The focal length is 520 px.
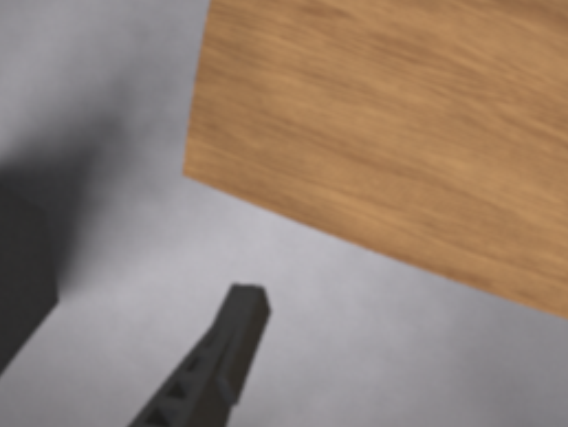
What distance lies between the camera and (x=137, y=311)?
184.7 centimetres

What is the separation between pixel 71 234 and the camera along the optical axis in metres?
1.752

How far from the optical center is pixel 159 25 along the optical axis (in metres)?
1.196

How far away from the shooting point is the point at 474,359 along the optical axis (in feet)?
4.688

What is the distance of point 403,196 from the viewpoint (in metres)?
0.415

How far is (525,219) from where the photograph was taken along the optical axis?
386mm

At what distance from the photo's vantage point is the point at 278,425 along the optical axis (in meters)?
1.971

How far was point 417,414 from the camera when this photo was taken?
1661 mm

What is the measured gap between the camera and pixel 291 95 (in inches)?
15.83
